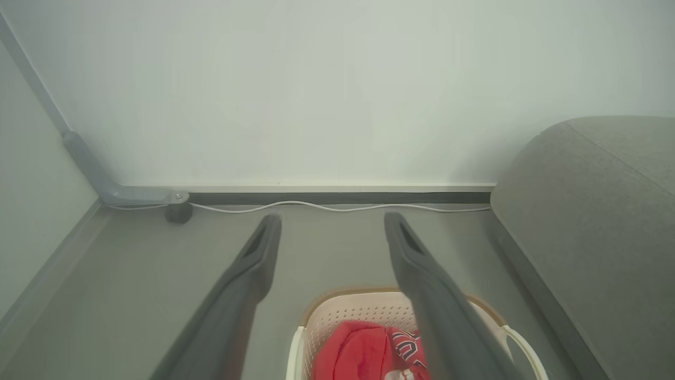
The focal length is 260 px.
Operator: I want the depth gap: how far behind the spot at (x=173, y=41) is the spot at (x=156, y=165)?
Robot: 7.3 inches
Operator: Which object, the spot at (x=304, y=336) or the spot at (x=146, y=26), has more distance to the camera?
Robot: the spot at (x=146, y=26)
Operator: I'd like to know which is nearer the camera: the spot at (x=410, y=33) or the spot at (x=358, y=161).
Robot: the spot at (x=410, y=33)
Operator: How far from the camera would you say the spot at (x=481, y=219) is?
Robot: 29.2 inches
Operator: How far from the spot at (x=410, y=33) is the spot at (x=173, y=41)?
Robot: 17.1 inches
